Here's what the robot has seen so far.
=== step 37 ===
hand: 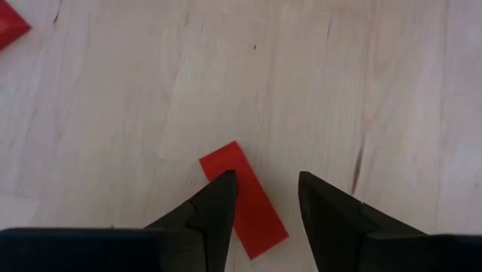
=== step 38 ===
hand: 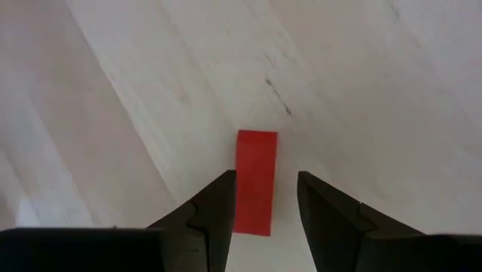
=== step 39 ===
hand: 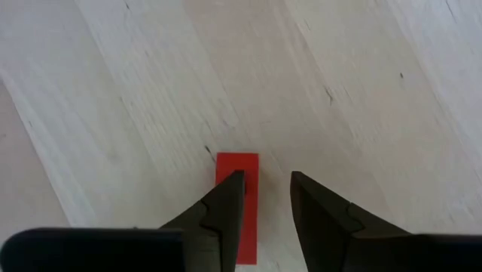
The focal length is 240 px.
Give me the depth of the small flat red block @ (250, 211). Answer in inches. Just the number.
4.3
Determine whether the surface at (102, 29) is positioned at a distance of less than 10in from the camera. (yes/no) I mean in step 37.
Yes.
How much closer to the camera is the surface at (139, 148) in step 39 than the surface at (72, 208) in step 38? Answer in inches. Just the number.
0.9
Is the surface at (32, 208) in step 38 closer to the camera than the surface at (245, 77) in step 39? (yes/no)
No.
